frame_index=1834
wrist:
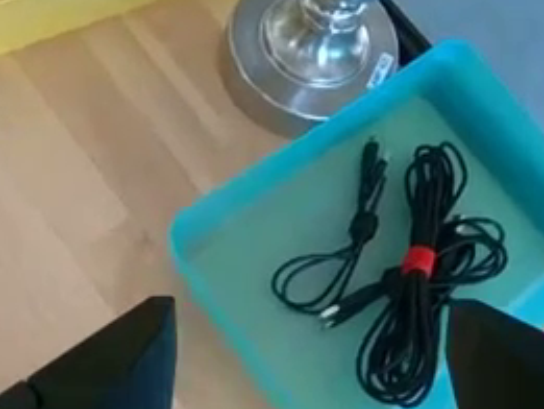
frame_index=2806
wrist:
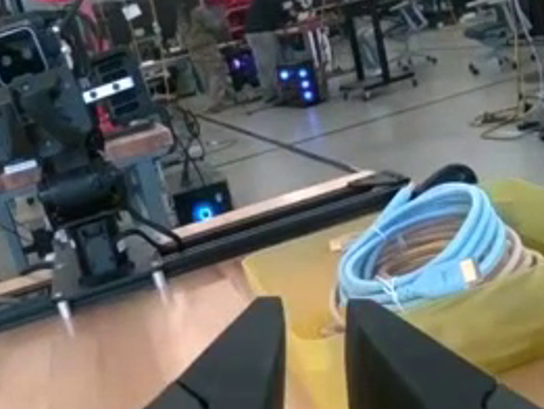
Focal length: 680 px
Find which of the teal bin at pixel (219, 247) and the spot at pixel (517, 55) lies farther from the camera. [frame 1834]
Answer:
The spot at pixel (517, 55).
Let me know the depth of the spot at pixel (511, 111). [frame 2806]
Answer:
461.7 cm.
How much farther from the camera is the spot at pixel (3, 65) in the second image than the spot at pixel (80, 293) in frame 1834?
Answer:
15.7 cm.
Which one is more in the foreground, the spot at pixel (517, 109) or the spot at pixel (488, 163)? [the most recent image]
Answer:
The spot at pixel (488, 163).
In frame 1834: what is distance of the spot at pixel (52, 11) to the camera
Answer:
45.8 cm.
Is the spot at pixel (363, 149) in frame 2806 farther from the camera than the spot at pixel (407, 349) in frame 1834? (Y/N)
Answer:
Y.
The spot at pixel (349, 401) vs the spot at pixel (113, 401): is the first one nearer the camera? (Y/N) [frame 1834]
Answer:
N.
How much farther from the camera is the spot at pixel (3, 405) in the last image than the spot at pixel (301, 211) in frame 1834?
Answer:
8.1 cm.
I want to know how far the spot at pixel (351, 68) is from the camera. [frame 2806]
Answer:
624.9 cm.
